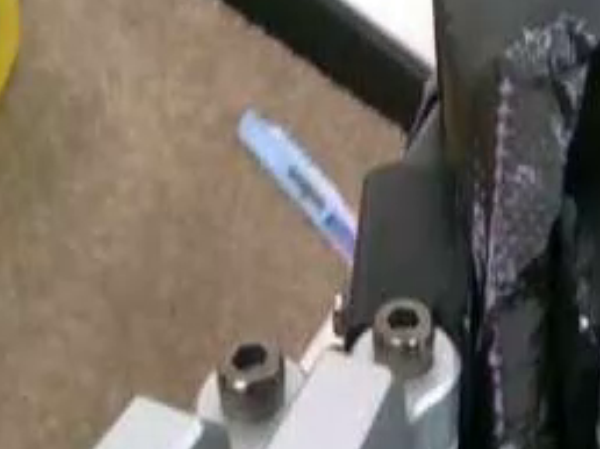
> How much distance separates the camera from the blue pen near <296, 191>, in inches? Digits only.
20
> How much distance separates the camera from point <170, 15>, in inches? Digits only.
19
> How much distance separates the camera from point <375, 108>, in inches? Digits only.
21
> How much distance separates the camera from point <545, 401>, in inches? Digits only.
4
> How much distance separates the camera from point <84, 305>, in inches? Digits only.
16
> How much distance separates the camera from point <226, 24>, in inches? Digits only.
20
